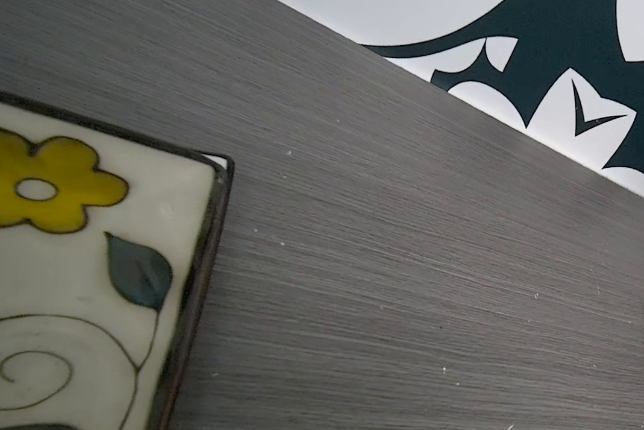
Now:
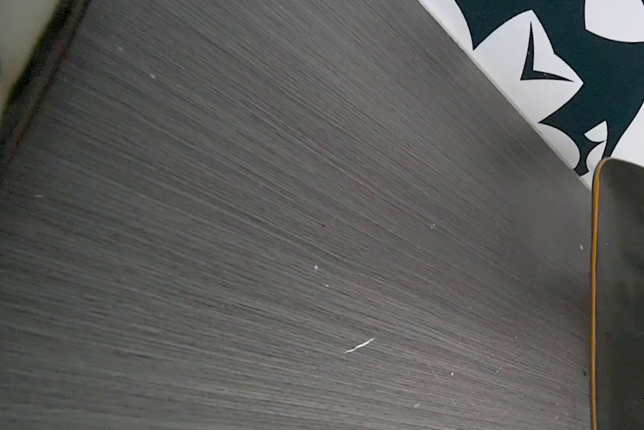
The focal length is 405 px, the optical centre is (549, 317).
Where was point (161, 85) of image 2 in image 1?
[289, 249]
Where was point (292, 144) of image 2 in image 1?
[398, 262]
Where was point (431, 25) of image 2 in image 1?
[486, 120]
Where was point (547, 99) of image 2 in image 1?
[605, 143]
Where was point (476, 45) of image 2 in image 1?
[527, 121]
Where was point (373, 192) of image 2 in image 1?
[476, 282]
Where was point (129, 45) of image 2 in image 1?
[262, 226]
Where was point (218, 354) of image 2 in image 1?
out of view
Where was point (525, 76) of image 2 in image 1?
[578, 130]
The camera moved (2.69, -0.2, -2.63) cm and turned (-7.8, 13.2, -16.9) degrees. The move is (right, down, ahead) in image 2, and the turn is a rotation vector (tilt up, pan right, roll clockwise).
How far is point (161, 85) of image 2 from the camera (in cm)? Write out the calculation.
Match in image 1: (289, 249)
Lens distortion: small, but non-square pixels can throw off triangulation
Depth ≈ 22.1 cm
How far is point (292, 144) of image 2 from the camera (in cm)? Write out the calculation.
Match in image 1: (398, 262)
Lens distortion: small, but non-square pixels can throw off triangulation
Depth ≈ 27.3 cm
